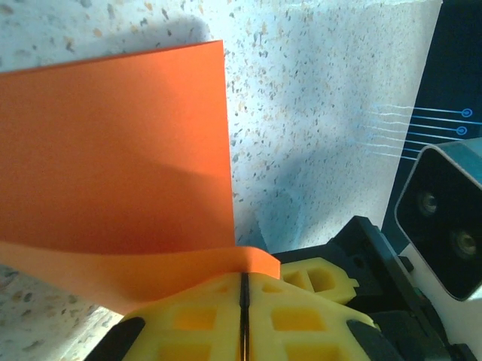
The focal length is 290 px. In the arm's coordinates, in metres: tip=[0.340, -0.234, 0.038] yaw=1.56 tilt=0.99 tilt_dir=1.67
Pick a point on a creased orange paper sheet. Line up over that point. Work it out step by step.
Creased orange paper sheet: pixel (114, 146)
Going straight down, the gripper lands at: (187, 260)
Error right in the picture ≈ -0.021 m
Error up in the picture ≈ 0.047 m
Picture right, in the arm's axes = (cos(yaw), sin(yaw)) = (cos(1.56), sin(1.56)) = (0.011, 1.000)
Picture up, in the arm's axes = (-sin(yaw), cos(yaw)) = (-1.000, 0.011)
Move = error right × picture right + error up × picture up = -0.021 × (0.011, 1.000) + 0.047 × (-1.000, 0.011) = (-0.047, -0.020) m
New position = tip + move = (0.340, -0.234) + (-0.047, -0.020) = (0.293, -0.254) m
Distance to move = √((-0.047)² + (-0.020)²) = 0.051 m
Lined up to begin with (within 0.02 m)? 0.051 ≥ 0.02, so no
